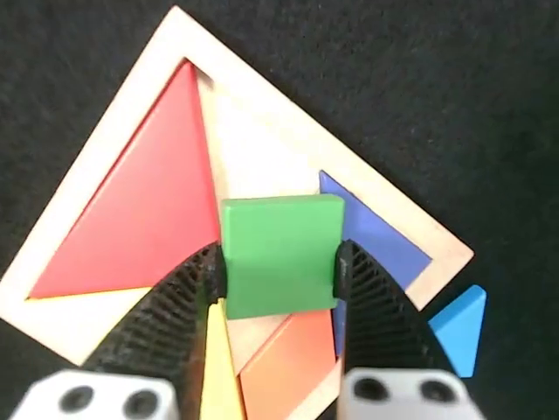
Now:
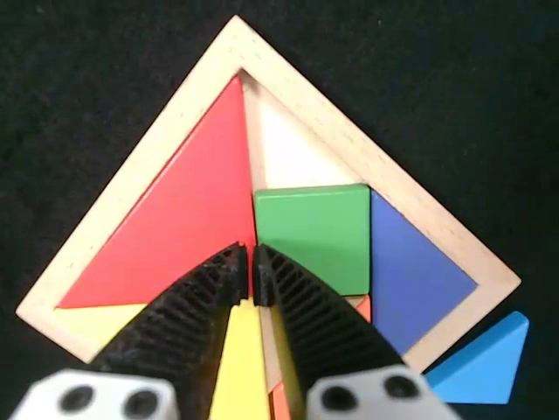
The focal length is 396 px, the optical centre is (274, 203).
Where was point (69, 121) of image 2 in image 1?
[26, 117]
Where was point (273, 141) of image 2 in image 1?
[225, 127]
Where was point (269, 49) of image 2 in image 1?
[212, 37]
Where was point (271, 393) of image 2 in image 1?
[238, 376]
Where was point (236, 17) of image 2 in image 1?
[175, 7]
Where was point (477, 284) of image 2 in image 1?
[431, 259]
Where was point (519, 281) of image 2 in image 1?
[472, 253]
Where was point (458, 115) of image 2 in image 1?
[403, 94]
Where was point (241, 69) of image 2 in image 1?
[186, 59]
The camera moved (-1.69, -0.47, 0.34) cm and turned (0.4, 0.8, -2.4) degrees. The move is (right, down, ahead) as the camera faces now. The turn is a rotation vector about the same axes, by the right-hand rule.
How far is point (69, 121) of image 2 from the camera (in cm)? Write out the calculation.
Match in image 1: (26, 117)
Lens distortion: small
Without the rotation = (26, 117) rotated by (-0.4, -0.8, 2.4) degrees = (22, 109)
Disparity in x = 22 - 69 = -47 px
Pixels from centre = 22 - 274 = -252 px
Depth = (focal length * move right - pixels from centre * move ahead) / disparity = (396 * (-1.69) - (-252) * 0.34) / (-47) = (-669.24 - (-85.68)) / (-47) = -583.56 / (-47) = 12.4 cm
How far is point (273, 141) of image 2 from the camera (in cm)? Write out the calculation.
Match in image 1: (225, 127)
Lens distortion: small
Without the rotation = (225, 127) rotated by (-0.4, -0.8, 2.4) degrees = (223, 128)
Disparity in x = 223 - 273 = -50 px
Pixels from centre = 223 - 274 = -51 px
Depth = (focal length * move right - pixels from centre * move ahead) / disparity = (396 * (-1.69) - (-51) * 0.34) / (-50) = (-669.24 - (-17.34)) / (-50) = -651.9 / (-50) = 13.0 cm
